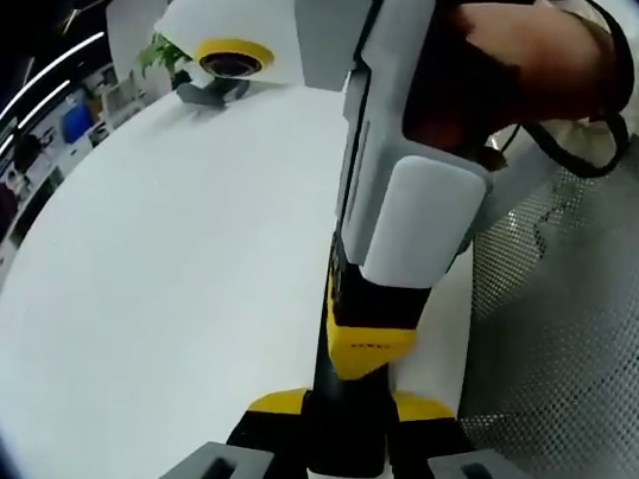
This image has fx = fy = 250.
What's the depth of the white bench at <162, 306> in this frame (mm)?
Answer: roughly 165 millimetres
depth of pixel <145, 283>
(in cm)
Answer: roughly 18.1 centimetres
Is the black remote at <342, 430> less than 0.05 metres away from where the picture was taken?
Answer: no
